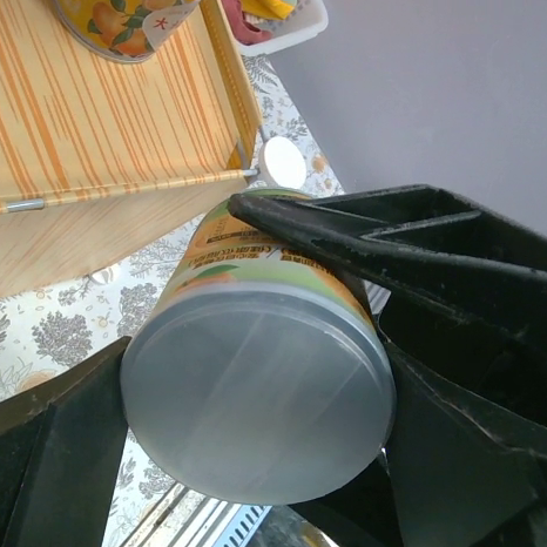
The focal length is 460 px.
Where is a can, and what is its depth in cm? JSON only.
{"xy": [257, 386], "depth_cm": 11.1}
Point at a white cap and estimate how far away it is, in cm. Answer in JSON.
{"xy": [281, 160], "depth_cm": 28.4}
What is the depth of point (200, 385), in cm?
11.3
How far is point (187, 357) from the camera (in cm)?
10.9
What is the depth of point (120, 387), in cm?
12.0
